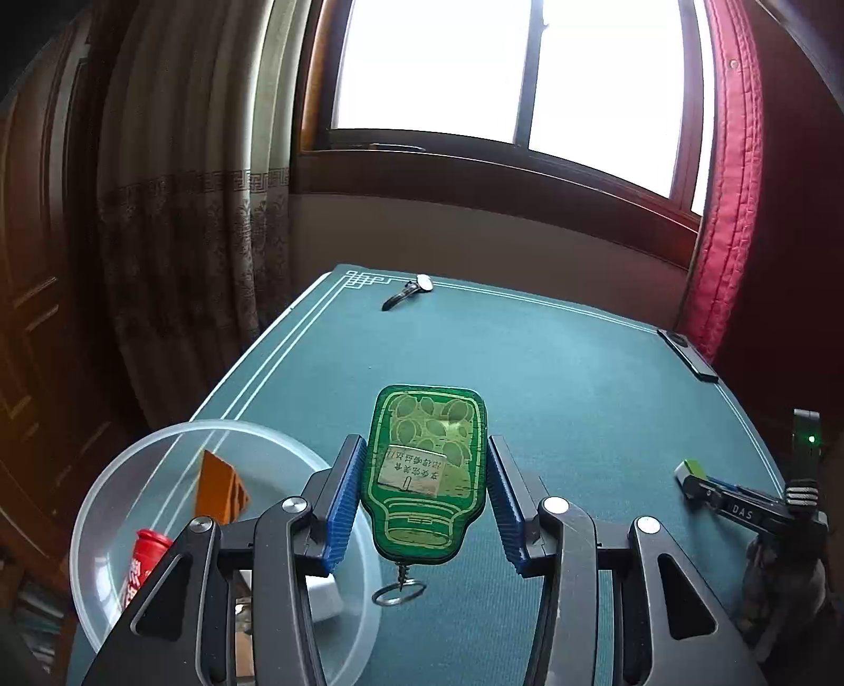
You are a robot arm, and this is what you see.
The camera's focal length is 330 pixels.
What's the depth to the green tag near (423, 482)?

I'd estimate 4 inches.

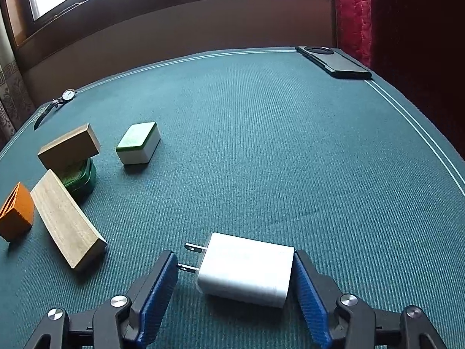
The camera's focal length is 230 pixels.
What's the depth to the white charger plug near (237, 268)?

I'd estimate 4 inches.

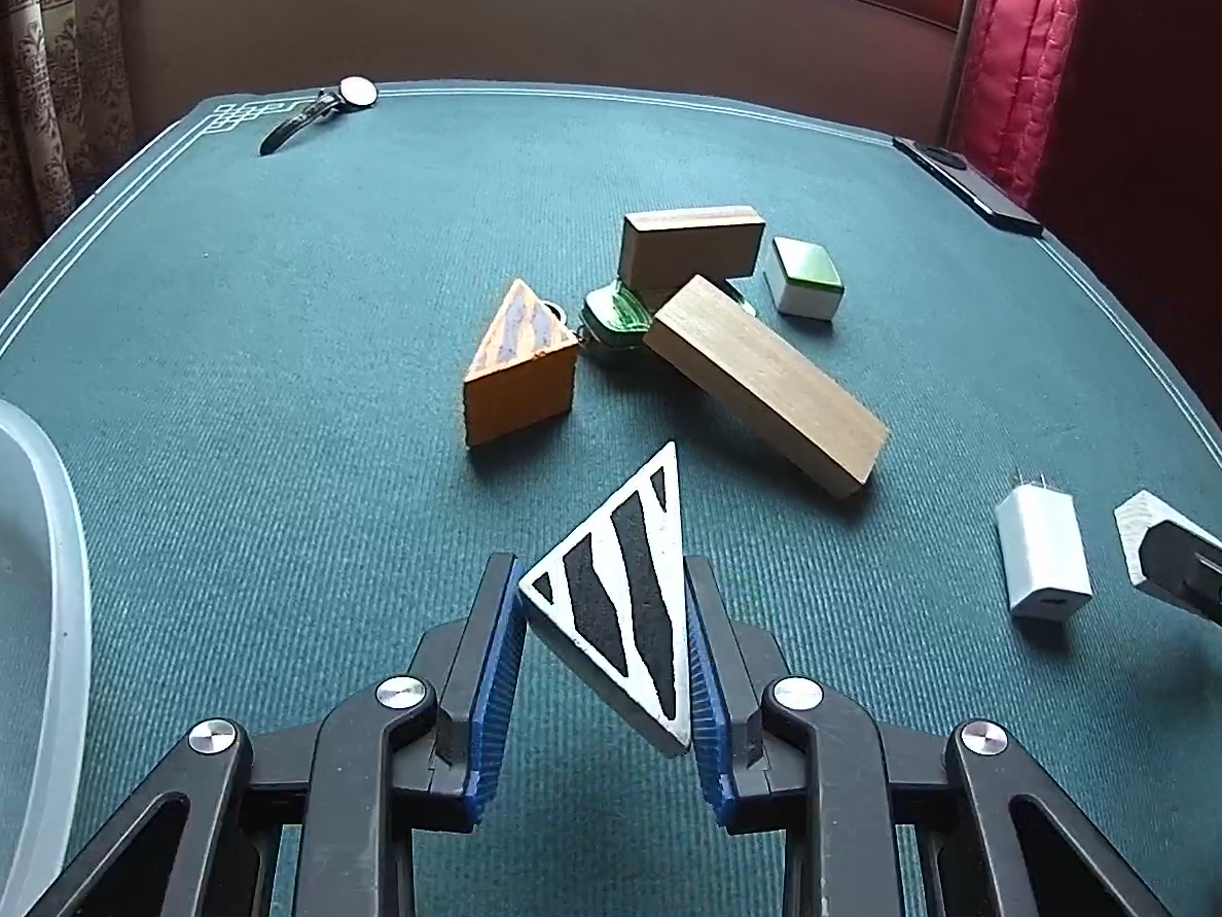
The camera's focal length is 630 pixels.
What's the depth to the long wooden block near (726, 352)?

I'd estimate 8 inches.

